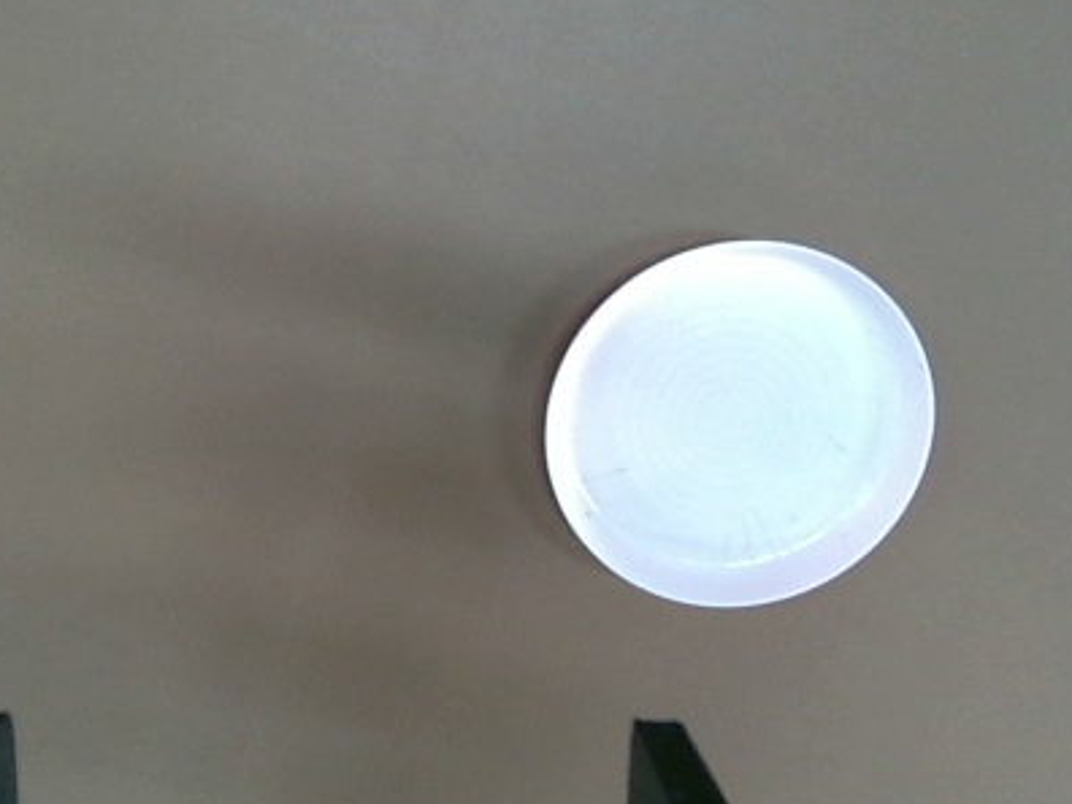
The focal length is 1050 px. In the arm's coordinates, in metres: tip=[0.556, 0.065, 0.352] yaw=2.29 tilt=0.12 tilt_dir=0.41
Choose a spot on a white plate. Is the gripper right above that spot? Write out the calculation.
White plate: pixel (740, 412)
Spot straight below the gripper: (399, 313)
Error right in the image: about 0.168 m
Error up in the image: about -0.050 m
Image right, in the arm's axes = (cos(yaw), sin(yaw)) = (cos(2.29), sin(2.29)) = (-0.659, 0.752)
Image up, in the arm's axes = (-sin(yaw), cos(yaw)) = (-0.752, -0.659)
Move = error right * image right + error up * image up = 0.168 * (-0.659, 0.752) + (-0.050) * (-0.752, -0.659) = (-0.073, 0.159) m
Target = tip + move = (0.556, 0.065) + (-0.073, 0.159) = (0.483, 0.224) m
Distance to move = sqrt((-0.073)^2 + 0.159^2) = 0.175 m
Lined up (within 0.02 m)? 0.175 >= 0.02, so no
